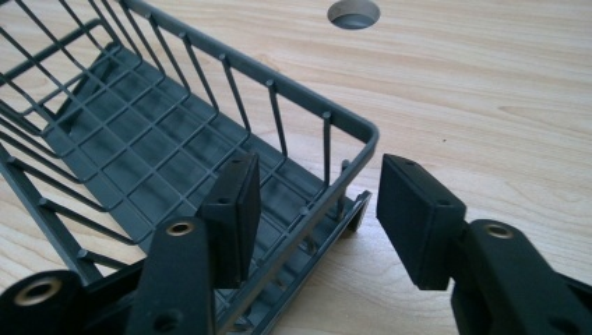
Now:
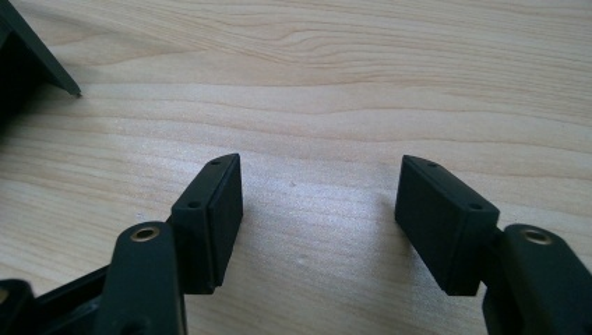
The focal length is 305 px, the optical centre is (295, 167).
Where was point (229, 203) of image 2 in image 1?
on the gripper
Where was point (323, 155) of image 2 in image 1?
out of view
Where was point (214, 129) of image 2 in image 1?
out of view
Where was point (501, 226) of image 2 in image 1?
on the gripper
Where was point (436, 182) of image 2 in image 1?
on the gripper
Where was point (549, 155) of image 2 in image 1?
out of view
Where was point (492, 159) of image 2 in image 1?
out of view
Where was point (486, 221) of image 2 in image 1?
on the gripper
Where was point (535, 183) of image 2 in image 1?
out of view
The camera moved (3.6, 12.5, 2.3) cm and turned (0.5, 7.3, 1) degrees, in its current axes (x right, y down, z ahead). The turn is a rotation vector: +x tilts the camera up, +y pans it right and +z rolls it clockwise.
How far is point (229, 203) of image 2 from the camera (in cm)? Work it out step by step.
In image 1: it moves with the camera, so can't triangulate
Estimated depth ≈ 8.0 cm
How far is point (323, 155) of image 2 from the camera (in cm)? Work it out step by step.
In image 1: out of view, so can't triangulate
Estimated depth ≈ 11.7 cm
